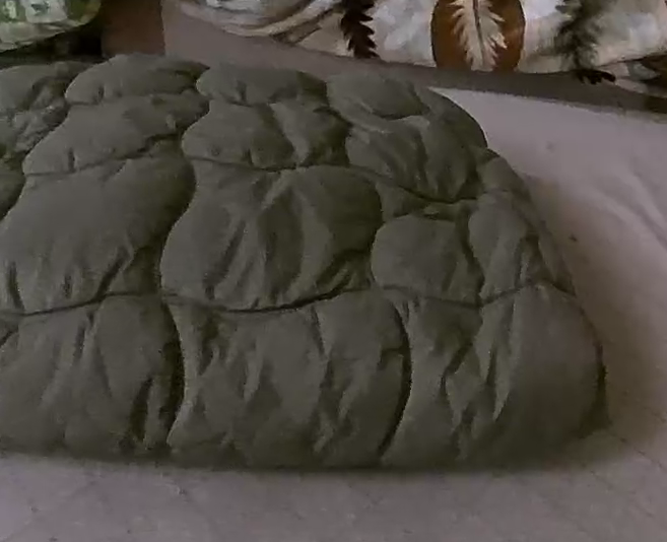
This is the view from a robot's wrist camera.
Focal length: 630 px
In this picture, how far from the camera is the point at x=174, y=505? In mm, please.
Around 278mm.

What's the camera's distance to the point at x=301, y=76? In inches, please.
Close to 17.5in.

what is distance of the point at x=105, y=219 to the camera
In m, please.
Close to 0.285m.

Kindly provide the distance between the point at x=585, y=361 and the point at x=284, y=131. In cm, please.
Roughly 21.0cm.

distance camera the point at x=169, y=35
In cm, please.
Approximately 71.7cm.

